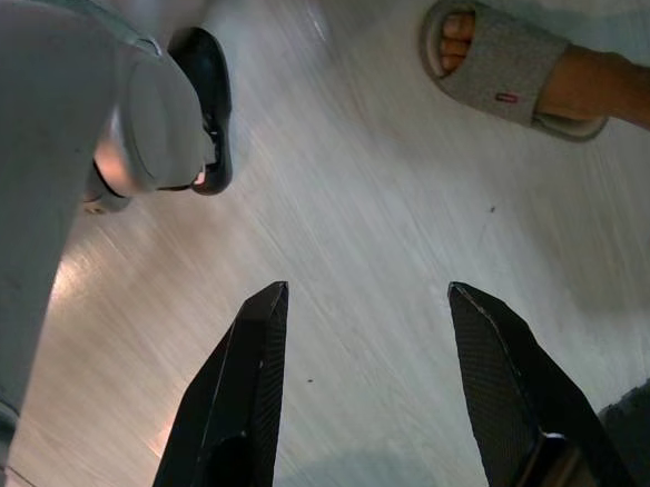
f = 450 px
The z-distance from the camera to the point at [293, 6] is 51.7 cm.
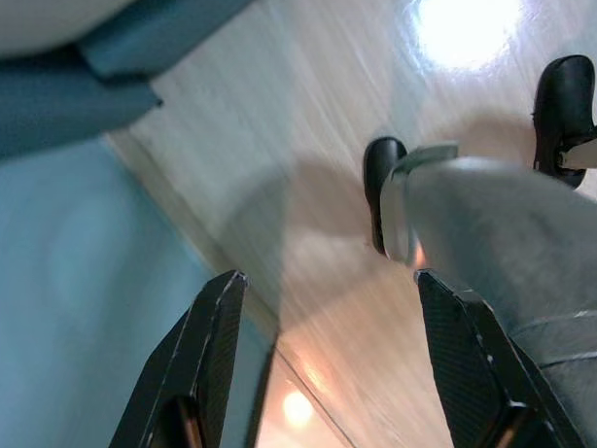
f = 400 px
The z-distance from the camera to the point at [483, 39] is 55.4 cm.
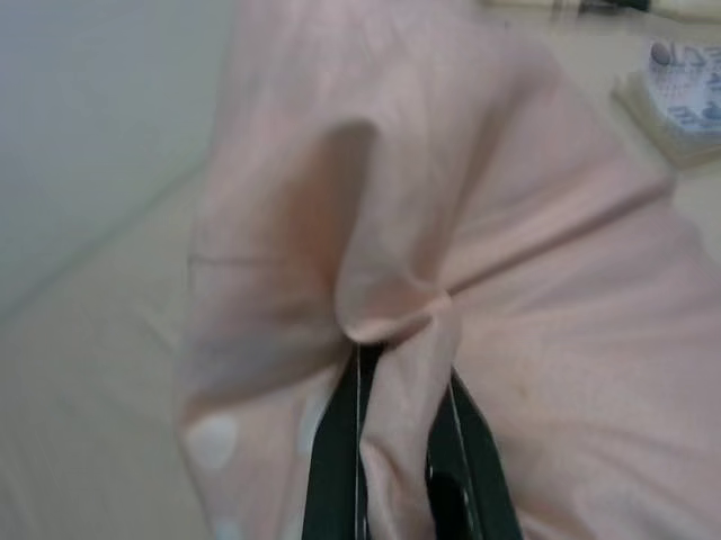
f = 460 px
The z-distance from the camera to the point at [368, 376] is 8.0 cm.
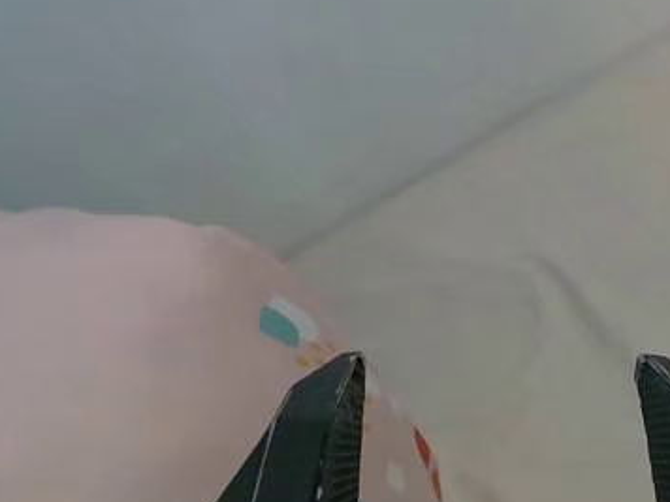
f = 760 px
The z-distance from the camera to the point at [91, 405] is 26.4 cm.
